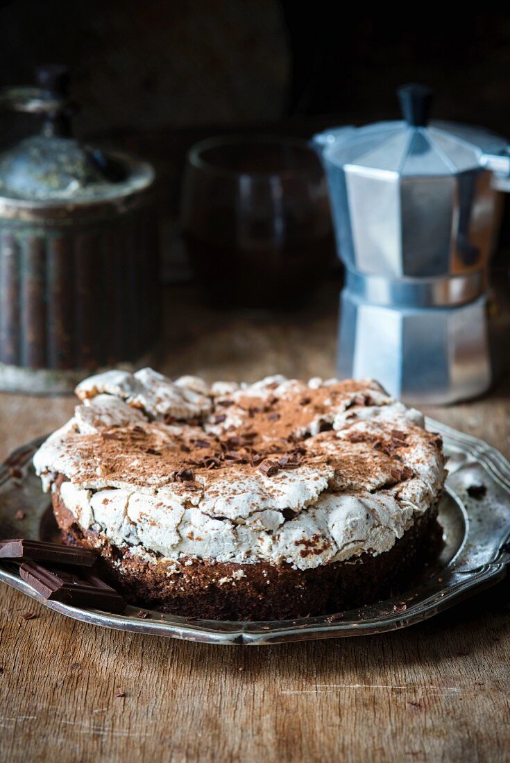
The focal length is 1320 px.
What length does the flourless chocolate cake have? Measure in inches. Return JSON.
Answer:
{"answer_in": 8.0}
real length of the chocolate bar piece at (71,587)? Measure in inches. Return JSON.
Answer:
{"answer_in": 2.1}
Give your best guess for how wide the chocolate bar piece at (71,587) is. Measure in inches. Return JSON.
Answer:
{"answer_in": 0.7}
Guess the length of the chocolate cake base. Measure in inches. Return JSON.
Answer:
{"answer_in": 7.2}
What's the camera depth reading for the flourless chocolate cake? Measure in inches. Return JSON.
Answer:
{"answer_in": 25.6}
